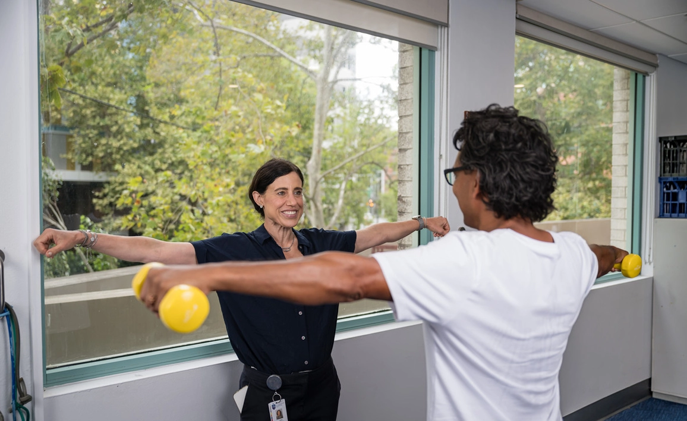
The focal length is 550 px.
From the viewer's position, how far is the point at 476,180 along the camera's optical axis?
1.11 m

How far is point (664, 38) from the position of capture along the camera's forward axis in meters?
3.76

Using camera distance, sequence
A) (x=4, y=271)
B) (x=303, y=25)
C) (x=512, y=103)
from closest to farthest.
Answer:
(x=4, y=271)
(x=512, y=103)
(x=303, y=25)

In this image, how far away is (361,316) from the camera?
265 centimetres

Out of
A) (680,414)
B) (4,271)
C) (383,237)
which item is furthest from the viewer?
(680,414)

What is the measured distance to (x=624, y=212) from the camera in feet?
14.2

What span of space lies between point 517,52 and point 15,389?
11.2 feet

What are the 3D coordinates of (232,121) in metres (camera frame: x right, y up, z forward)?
(-1.09, 0.87, 5.37)

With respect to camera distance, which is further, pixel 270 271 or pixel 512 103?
pixel 512 103

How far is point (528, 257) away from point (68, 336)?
1.65m

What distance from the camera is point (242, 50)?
211 inches

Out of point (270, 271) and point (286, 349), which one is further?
point (286, 349)

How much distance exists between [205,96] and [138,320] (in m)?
3.21

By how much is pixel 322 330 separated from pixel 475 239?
914 mm

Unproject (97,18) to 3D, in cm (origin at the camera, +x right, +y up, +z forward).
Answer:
(-136, 106, 304)

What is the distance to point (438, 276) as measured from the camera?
37.9 inches

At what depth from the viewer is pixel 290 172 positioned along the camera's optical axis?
193 cm

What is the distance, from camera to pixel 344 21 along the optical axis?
2.36 metres

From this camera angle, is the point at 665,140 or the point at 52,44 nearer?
the point at 52,44

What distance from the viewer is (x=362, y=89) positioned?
553 centimetres

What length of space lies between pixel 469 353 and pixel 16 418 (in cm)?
133

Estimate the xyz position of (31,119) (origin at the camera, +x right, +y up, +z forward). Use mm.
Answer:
(-912, 267, 1606)

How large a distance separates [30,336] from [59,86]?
107 centimetres
